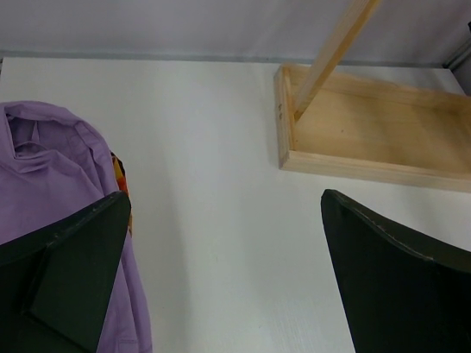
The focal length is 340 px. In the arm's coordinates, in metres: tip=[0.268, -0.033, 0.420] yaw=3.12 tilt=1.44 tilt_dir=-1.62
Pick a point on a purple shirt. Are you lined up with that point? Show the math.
Purple shirt: pixel (18, 172)
Going straight down, the gripper lands at: (167, 315)
Error right in the picture ≈ -0.161 m
Error up in the picture ≈ 0.089 m
Picture right, in the arm's axes = (cos(yaw), sin(yaw)) = (cos(3.12), sin(3.12)) = (-1.000, 0.022)
Picture up, in the arm's axes = (-sin(yaw), cos(yaw)) = (-0.022, -1.000)
Move = error right × picture right + error up × picture up = -0.161 × (-1.000, 0.022) + 0.089 × (-0.022, -1.000) = (0.159, -0.093) m
Goal = tip + move = (0.268, -0.033) + (0.159, -0.093) = (0.427, -0.126) m
Distance to move = √(0.159² + (-0.093)²) = 0.184 m
Lined up (within 0.02 m)? 0.184 ≥ 0.02, so no
